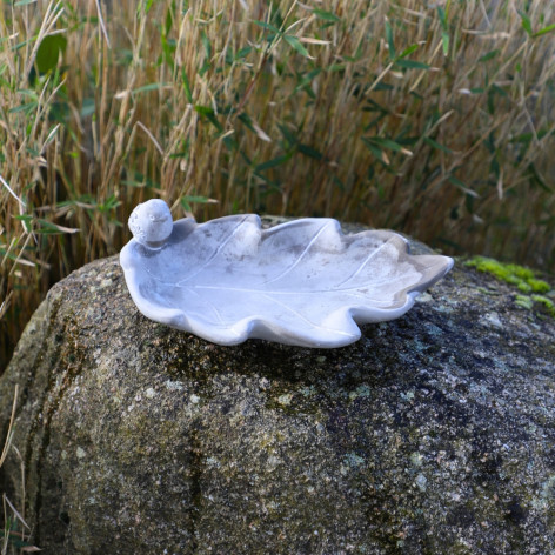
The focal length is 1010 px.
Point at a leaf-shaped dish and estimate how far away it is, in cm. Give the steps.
Location: (273, 279)
Edge pixels: (125, 272), (438, 279)
Size in pixels = √((438 − 125)² + (279 − 272)²) = 313 px
Real size ≈ 27.5 cm
Distance from the camera = focal length × real size / size in pixels = 1010 × 27.5 / 313 = 88.7 cm
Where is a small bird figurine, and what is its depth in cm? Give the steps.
Location: (151, 222)
Edge pixels: (147, 246), (155, 199)
Size in pixels = √((155 − 147)² + (246 − 199)²) = 48 px
Real size ≈ 4.1 cm
Distance from the camera = focal length × real size / size in pixels = 1010 × 4.1 / 48 = 86.3 cm
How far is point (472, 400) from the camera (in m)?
0.839
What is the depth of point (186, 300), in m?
0.860
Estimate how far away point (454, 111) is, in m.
1.167
